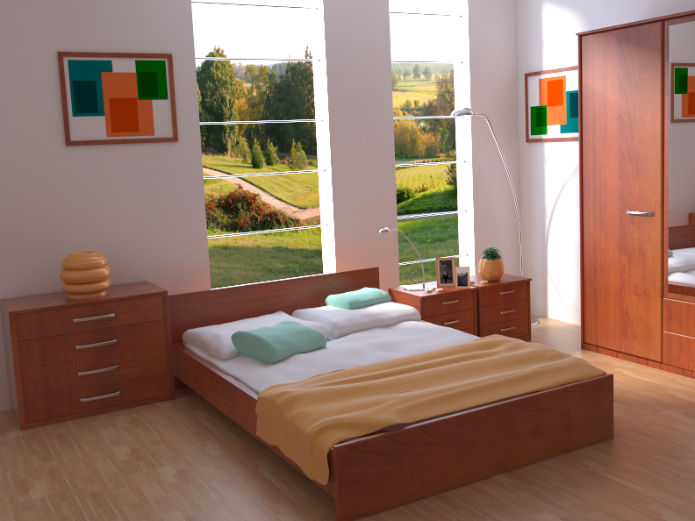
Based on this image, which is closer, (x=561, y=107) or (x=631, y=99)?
(x=631, y=99)

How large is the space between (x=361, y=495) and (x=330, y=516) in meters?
0.15

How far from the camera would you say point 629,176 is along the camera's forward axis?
4536mm

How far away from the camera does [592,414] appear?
346 centimetres

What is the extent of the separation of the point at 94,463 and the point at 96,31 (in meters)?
2.38

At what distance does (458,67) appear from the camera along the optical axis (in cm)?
578

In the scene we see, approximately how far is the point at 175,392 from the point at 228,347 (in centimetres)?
58

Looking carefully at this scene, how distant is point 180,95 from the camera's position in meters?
4.64

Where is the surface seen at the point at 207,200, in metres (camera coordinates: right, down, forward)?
(-1.25, -0.54, 6.97)

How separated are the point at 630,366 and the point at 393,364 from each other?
174 cm

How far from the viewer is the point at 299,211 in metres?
7.35

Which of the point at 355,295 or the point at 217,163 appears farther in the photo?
the point at 217,163

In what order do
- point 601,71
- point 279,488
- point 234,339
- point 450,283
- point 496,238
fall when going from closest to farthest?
point 279,488 < point 234,339 < point 601,71 < point 450,283 < point 496,238

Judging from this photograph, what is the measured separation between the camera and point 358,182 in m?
5.31

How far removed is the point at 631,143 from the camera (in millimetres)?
4495

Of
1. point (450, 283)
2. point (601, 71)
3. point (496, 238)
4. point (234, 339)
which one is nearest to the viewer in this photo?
point (234, 339)

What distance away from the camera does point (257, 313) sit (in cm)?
476

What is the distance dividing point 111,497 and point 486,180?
3.70 metres

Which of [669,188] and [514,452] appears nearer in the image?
[514,452]

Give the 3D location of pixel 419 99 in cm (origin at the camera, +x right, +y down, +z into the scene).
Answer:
(70, -156, 751)

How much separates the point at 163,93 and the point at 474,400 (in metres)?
2.63

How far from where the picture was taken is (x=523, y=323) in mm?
5253

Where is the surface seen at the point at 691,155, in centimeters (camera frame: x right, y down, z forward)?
(185, -56, 416)
